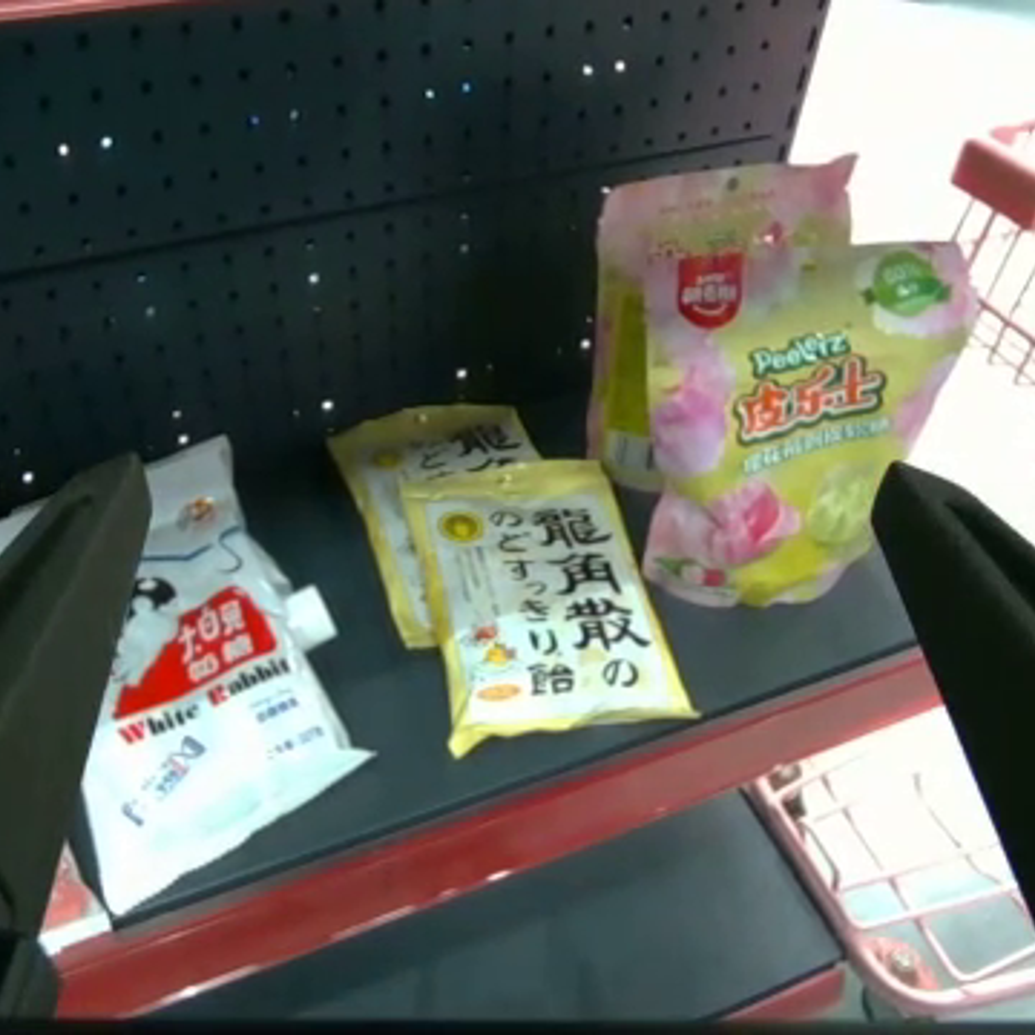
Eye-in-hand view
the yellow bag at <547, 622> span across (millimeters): 122
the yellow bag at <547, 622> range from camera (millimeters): 518
